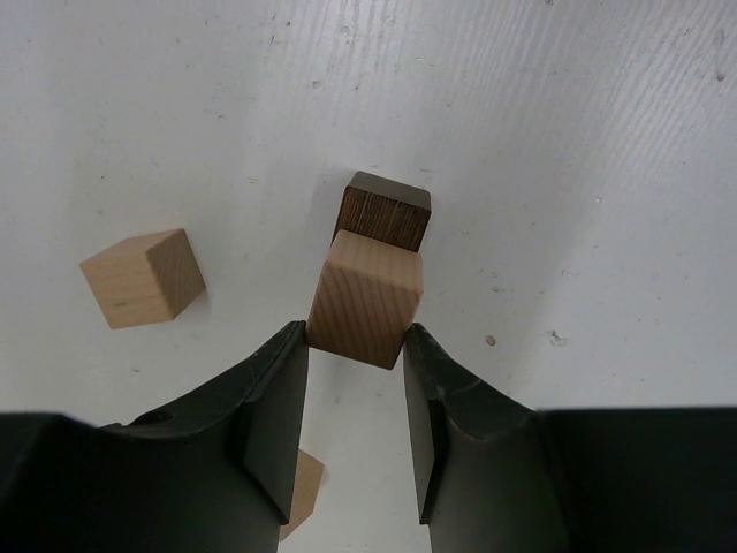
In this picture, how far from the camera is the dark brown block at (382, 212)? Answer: 14.9 centimeters.
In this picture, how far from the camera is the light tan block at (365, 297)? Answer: 12.8 centimeters.
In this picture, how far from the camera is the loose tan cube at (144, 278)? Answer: 16.8 centimeters.
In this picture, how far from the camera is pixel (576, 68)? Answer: 15.2 centimeters.
